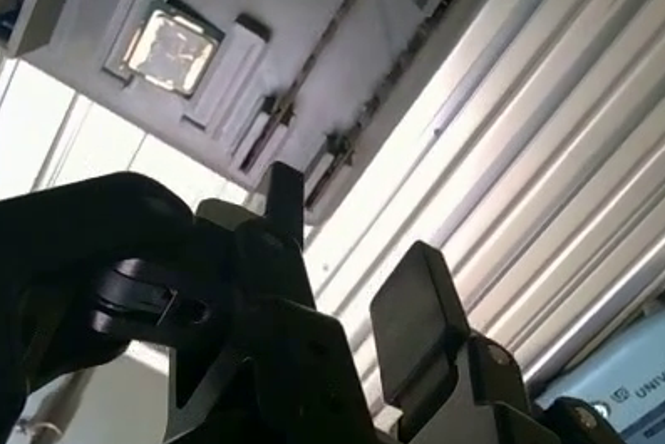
Q1. Quick check: width of the square silver processor chip? I need it in cm. Tell me briefly.
A1. Around 3.4 cm, I'd say.

Q2. the depth at the square silver processor chip? I need it in cm. Tell me briefly.
A2. Roughly 30.4 cm from the viewpoint.

